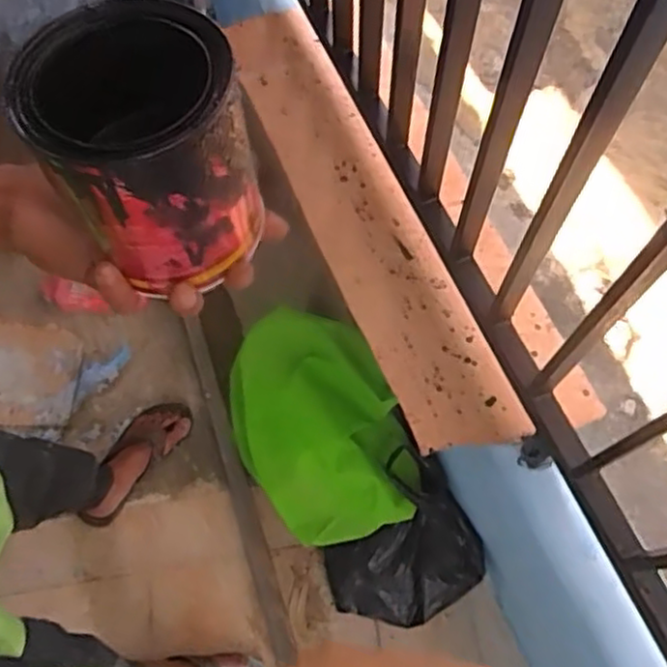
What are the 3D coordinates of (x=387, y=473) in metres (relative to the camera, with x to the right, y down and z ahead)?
(0.087, 0.222, 1.155)

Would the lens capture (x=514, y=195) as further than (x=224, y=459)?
Yes

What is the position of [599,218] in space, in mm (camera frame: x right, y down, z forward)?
(667, -290, 1714)

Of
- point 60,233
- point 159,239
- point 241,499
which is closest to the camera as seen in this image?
point 159,239

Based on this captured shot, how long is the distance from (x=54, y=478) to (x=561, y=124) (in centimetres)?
156.5

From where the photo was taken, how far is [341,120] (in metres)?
1.177

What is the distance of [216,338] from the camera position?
1.461 m

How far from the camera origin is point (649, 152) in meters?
1.835

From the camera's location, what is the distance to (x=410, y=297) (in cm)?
104.6

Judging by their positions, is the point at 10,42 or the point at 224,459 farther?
the point at 10,42

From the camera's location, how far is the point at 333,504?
3.910 ft

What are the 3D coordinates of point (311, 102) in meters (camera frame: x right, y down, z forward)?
(-0.039, -0.413, 1.201)

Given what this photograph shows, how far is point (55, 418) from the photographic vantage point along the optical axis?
1460 millimetres

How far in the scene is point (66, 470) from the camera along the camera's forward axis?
1000 millimetres

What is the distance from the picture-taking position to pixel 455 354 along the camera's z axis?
101.5 cm

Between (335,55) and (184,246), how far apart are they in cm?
86.7

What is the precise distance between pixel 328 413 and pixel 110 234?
0.845 m

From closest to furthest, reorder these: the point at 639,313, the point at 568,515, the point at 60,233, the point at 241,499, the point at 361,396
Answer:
the point at 60,233 < the point at 568,515 < the point at 361,396 < the point at 241,499 < the point at 639,313

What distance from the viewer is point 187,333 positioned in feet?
4.854

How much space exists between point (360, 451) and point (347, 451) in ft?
0.070

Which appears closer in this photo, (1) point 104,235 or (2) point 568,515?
(1) point 104,235

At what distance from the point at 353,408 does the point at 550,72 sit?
1.285 metres

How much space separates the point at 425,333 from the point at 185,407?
619 millimetres
